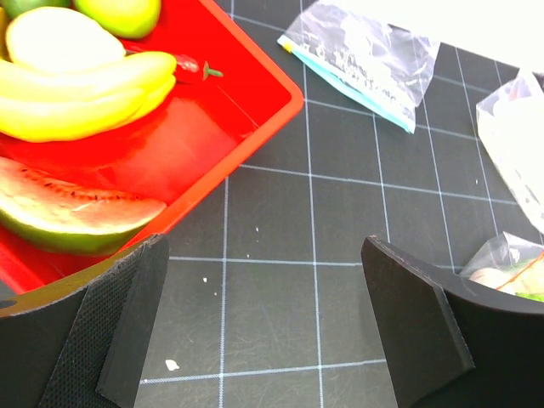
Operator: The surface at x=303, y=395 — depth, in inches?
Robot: 13.0 inches
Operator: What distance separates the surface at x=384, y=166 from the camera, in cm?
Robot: 45.9 centimeters
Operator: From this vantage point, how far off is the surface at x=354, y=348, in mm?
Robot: 364 millimeters
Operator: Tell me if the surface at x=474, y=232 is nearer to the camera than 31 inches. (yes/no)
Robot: Yes
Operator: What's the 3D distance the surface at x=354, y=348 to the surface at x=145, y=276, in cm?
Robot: 30.6 centimeters
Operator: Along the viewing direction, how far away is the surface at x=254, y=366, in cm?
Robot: 32.2 centimeters
